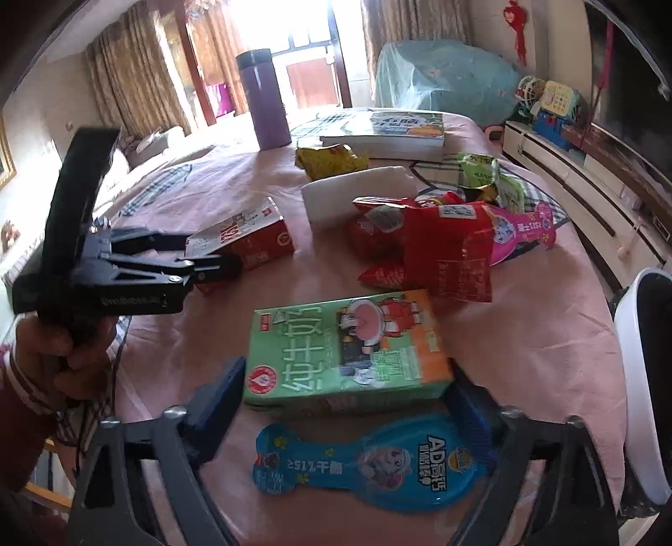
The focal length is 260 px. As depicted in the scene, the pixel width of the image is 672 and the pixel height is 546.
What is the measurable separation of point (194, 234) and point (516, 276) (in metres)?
0.253

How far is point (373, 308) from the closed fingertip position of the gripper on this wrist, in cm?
3.5

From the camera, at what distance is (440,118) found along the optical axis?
1.088 ft

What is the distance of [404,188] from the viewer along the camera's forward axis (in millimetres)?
165

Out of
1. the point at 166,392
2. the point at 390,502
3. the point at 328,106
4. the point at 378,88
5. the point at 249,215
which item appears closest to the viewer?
the point at 390,502

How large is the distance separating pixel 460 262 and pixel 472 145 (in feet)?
0.999

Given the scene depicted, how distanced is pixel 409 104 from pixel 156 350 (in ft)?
5.633

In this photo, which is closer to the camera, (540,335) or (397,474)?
(397,474)

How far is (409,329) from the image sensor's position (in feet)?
0.341

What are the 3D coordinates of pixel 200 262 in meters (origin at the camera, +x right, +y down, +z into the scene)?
(-0.094, -0.017, 0.155)

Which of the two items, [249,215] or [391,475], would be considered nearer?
[391,475]

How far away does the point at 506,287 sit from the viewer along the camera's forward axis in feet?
0.473

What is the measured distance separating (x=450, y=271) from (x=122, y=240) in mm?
227

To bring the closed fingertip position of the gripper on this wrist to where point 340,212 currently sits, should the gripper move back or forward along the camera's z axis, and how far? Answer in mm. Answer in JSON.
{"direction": "forward", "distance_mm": 36}

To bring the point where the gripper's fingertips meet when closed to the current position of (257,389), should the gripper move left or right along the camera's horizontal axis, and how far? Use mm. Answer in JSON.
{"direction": "left", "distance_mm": 35}

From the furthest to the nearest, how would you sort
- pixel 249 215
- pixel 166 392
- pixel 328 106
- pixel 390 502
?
pixel 328 106 > pixel 249 215 > pixel 166 392 > pixel 390 502

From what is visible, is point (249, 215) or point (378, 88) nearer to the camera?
point (249, 215)

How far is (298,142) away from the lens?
39.2 centimetres

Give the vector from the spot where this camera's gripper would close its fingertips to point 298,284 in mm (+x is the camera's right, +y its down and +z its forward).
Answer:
(-30, -39, 45)

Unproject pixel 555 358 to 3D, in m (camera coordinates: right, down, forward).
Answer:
(0.120, 0.040, 0.105)

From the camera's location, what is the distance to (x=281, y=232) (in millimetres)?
182

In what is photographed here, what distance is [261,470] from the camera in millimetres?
92

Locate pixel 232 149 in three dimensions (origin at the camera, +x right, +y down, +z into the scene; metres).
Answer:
(-0.235, -0.299, 0.465)

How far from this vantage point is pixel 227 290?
183mm

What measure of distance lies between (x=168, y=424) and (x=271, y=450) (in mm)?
54

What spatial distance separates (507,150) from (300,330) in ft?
5.384

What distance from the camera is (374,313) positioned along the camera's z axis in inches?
4.36
